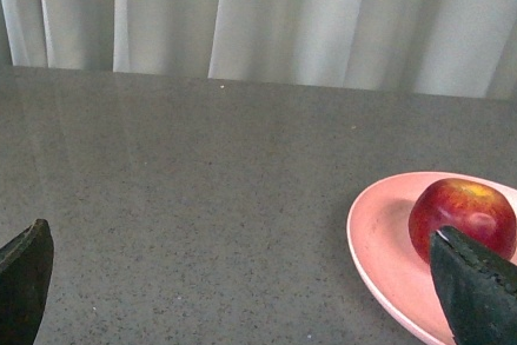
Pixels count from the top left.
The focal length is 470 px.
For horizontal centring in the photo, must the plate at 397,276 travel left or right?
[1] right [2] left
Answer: 2
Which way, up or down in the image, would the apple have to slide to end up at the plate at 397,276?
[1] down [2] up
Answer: 1
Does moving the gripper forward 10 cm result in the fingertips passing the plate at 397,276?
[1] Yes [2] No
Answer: 2
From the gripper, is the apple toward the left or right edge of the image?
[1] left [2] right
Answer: 2
